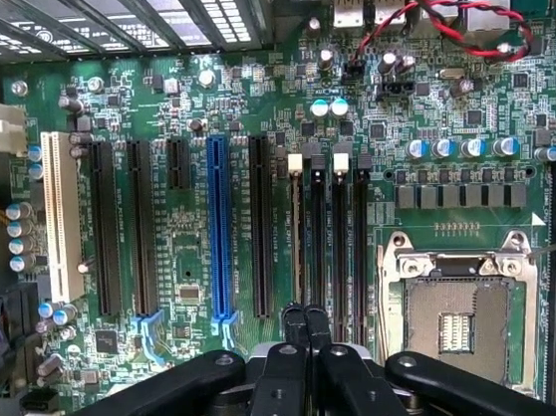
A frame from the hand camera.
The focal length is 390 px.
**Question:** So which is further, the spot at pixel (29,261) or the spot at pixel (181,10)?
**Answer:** spot at pixel (29,261)

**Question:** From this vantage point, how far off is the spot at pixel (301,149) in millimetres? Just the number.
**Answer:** 188

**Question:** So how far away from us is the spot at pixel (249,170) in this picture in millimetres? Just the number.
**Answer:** 191

